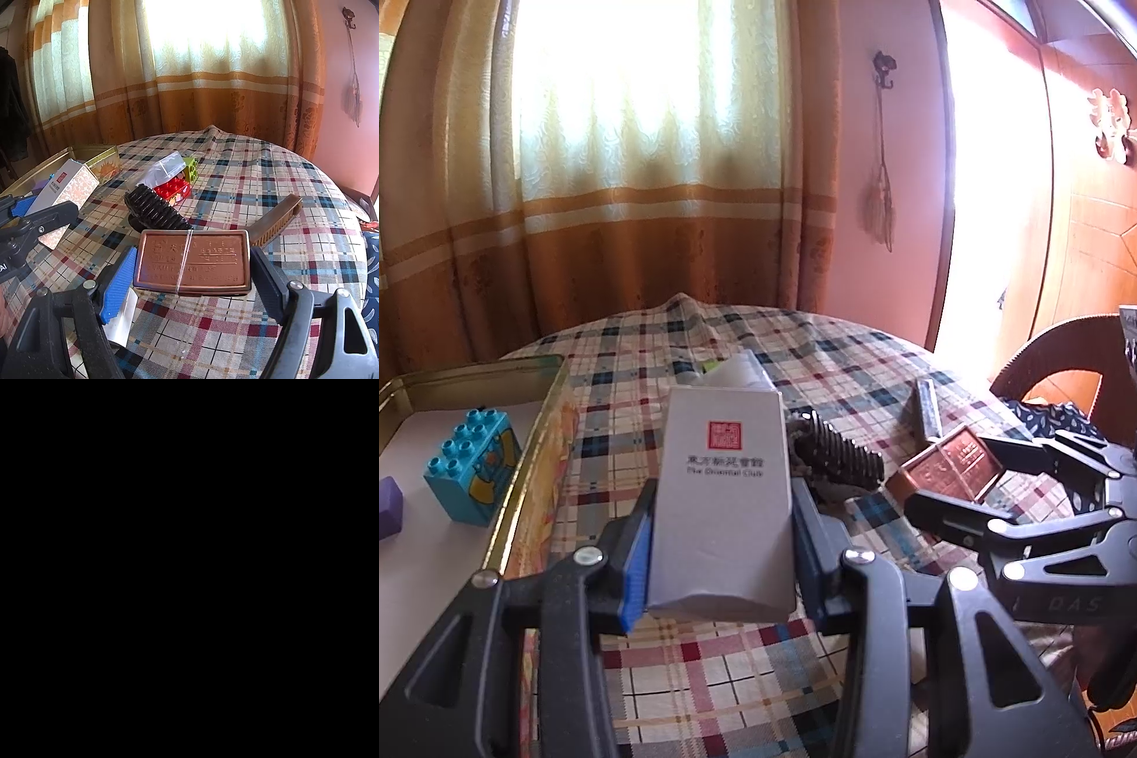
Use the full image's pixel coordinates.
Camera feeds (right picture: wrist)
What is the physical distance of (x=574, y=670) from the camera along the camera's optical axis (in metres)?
0.039

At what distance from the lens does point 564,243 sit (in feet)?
1.888

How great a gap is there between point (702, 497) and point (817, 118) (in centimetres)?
73.0

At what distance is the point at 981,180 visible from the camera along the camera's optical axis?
97.4 cm

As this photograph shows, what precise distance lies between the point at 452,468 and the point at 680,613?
0.143 m

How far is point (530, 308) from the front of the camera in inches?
23.31

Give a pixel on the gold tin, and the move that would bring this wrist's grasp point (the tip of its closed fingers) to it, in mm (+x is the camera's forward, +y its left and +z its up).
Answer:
(524, 525), offset (-4, 90, -23)

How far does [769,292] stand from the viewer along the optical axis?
73.3cm

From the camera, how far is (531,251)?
21.25 inches

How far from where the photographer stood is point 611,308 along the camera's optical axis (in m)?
0.656

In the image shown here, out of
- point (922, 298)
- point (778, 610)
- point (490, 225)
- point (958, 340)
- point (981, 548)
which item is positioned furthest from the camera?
point (958, 340)

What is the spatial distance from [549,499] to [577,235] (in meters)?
0.590

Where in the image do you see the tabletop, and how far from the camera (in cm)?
[734,688], 10.3 cm

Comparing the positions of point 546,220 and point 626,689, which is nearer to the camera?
point 626,689

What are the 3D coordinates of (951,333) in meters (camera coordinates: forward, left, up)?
(1.290, -0.787, 0.192)

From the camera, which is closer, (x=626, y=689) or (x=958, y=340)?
(x=626, y=689)

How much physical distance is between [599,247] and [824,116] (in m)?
0.514

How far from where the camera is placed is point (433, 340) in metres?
0.480

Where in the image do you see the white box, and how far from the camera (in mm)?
[726, 496], 99 mm

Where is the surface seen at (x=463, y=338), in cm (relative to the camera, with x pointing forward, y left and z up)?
(55.3, 60.6, 9.5)
